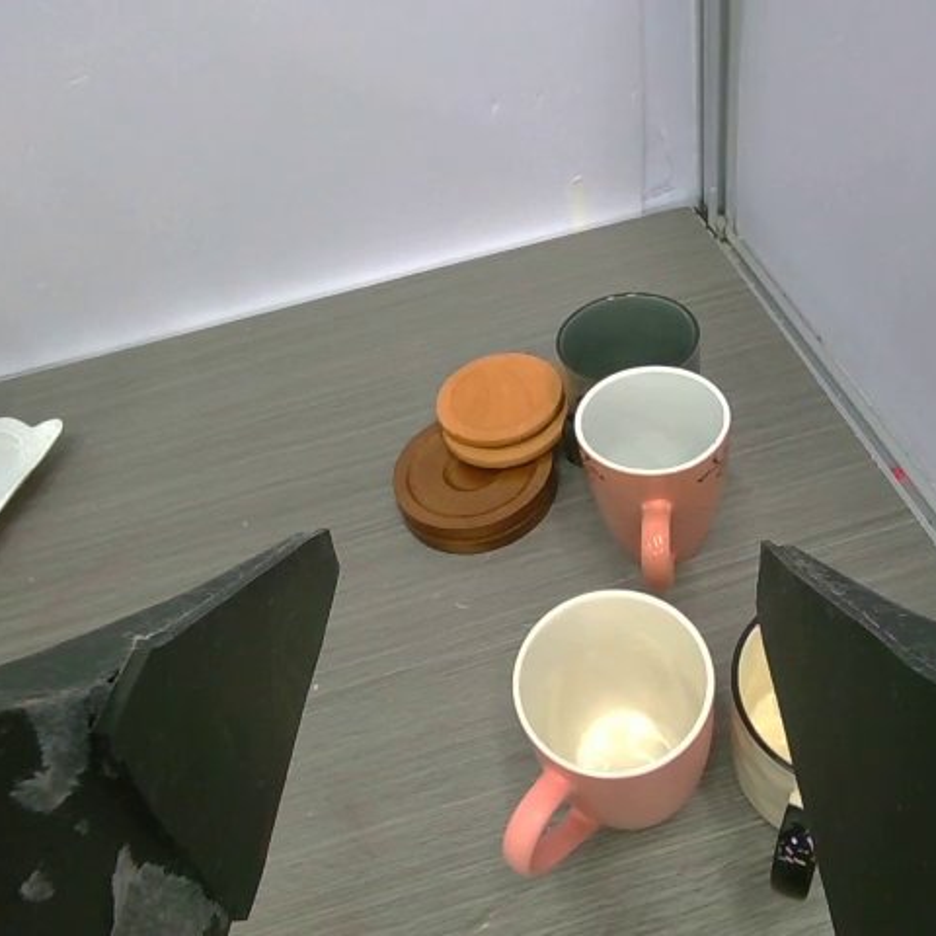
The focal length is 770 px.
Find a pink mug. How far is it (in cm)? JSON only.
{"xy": [615, 667], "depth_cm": 35.9}
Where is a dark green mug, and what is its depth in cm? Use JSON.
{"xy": [626, 330], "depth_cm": 50.8}
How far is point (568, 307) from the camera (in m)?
0.657
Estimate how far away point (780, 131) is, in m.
0.610
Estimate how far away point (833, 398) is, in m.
0.544
